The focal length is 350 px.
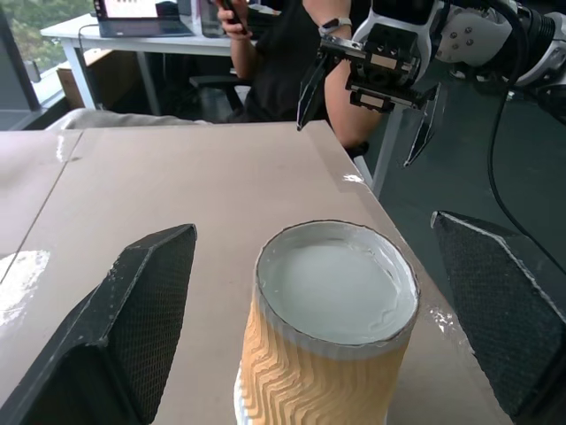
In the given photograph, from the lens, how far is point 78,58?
128.1cm

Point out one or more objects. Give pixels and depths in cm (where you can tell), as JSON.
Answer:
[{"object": "person", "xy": [292, 62]}, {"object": "top cup", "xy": [328, 328], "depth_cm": 10.7}]

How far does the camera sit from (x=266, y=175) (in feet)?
1.54

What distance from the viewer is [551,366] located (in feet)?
0.20

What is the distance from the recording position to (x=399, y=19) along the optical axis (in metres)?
0.26

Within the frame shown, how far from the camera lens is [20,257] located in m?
0.33

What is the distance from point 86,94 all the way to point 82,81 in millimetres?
48

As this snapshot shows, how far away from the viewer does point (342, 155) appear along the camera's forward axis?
0.53 meters

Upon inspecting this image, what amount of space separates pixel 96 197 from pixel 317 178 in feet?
0.90

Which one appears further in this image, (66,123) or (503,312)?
(66,123)

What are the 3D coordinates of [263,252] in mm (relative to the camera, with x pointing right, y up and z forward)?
(-8, -14, 127)

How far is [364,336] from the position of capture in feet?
0.35

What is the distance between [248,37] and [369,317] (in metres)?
1.04

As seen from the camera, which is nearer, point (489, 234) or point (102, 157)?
point (489, 234)

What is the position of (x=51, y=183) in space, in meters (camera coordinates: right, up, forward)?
(-0.290, 0.039, 0.430)

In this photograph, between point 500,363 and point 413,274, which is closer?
point 500,363

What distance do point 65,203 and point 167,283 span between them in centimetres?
39.6

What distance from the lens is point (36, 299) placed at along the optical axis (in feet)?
0.97
